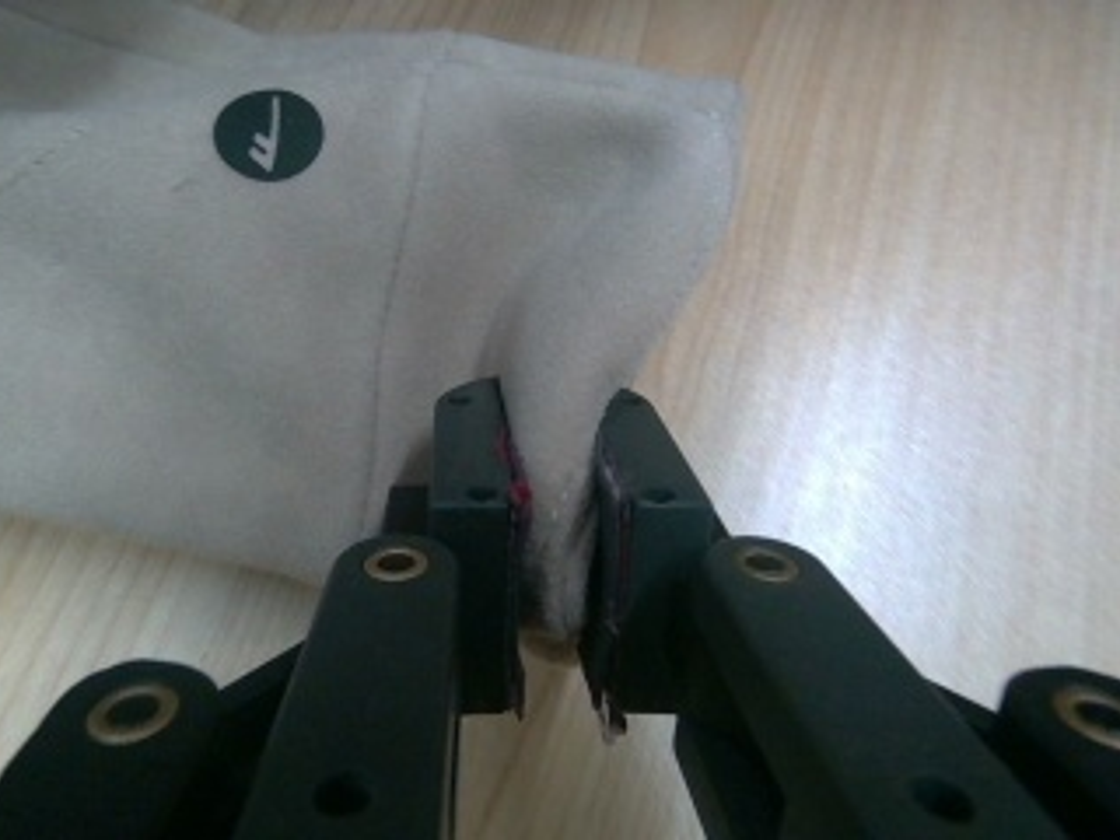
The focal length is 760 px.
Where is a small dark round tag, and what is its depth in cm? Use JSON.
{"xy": [267, 127], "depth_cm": 13.7}
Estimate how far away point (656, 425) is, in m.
0.09
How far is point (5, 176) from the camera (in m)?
0.13
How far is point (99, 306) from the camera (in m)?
0.12
